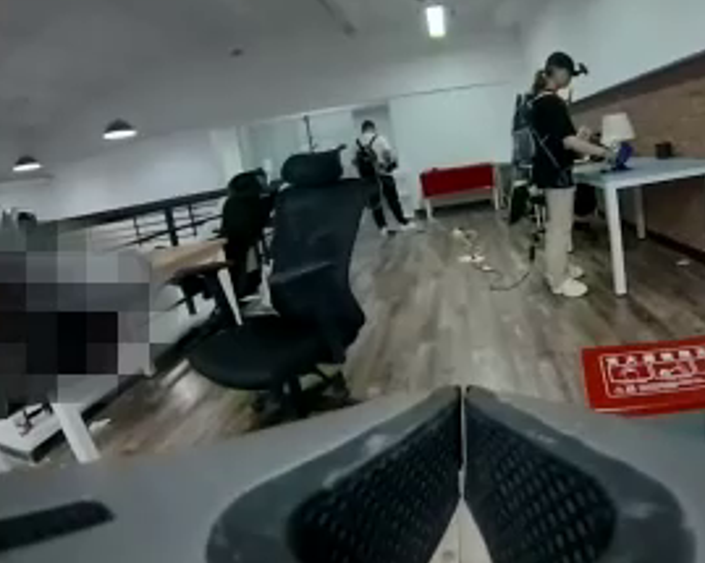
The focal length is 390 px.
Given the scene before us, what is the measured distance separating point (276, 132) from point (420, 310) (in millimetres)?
4420

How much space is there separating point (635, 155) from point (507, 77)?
131.08 inches

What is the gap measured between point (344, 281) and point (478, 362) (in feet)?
2.628

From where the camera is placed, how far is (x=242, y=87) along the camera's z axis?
5.833m

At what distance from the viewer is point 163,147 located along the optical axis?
20.051ft

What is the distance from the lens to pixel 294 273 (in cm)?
124.8

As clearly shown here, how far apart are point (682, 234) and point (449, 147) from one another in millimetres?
4060

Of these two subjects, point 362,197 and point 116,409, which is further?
point 116,409

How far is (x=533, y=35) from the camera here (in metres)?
4.705

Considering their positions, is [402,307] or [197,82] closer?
[402,307]

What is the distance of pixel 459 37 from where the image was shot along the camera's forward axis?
526.0 cm

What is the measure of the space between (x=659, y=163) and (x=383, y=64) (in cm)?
459.8

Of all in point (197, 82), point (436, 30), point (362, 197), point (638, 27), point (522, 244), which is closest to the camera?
point (362, 197)

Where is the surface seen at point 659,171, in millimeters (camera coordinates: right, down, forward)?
(1802, -602, 1832)

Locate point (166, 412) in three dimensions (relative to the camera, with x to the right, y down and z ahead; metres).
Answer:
(-0.948, 0.671, 2.046)

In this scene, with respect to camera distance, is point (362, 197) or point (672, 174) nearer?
point (362, 197)

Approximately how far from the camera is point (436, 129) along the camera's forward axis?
18.798 feet

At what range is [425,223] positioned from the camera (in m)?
5.711

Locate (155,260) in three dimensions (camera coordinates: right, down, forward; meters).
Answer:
(-0.867, -0.069, 1.768)

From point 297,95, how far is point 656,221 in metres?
5.201

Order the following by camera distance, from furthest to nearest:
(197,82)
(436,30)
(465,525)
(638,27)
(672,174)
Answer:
(197,82), (436,30), (638,27), (672,174), (465,525)

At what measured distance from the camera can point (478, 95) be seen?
18.028ft

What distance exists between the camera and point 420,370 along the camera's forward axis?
1.969 metres
